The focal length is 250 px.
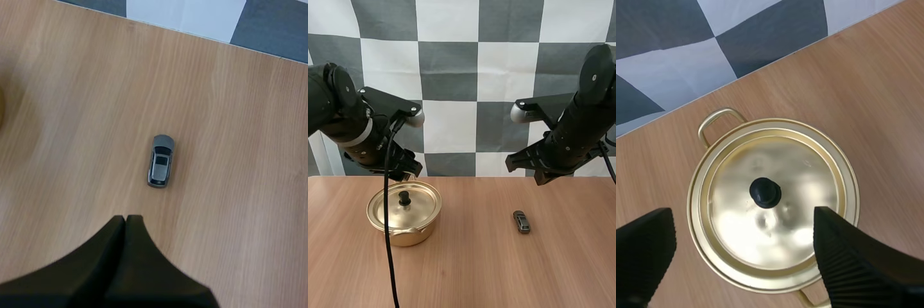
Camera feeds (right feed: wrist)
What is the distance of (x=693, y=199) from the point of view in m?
0.263

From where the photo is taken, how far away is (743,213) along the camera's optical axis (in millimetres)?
242

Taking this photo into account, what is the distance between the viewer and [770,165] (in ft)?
0.850

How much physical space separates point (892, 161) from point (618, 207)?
14.69 inches

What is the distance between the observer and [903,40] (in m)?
0.355

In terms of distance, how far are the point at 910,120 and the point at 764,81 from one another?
0.208m

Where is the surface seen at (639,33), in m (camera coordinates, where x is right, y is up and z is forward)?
(-0.158, 0.146, 0.300)

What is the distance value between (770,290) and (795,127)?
0.158 meters

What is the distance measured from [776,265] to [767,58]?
0.291 m

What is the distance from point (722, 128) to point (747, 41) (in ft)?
0.419

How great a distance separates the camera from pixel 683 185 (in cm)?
34.5

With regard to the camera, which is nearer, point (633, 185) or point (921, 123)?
point (921, 123)

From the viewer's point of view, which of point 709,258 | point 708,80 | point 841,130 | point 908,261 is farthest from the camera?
point 708,80

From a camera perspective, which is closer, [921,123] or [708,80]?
[921,123]

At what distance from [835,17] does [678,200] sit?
1.130 ft

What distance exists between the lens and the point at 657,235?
9.9 cm

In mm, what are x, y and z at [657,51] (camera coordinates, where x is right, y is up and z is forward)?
(-149, 136, 328)

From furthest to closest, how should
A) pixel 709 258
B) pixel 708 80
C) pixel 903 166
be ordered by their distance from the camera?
pixel 708 80 → pixel 903 166 → pixel 709 258

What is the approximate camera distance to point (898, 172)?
0.298m

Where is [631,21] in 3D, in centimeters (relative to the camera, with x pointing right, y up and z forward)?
(-16.0, 15.3, 28.5)

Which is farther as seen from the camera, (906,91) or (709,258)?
(906,91)

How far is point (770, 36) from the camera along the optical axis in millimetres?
354

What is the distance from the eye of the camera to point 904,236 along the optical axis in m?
0.275
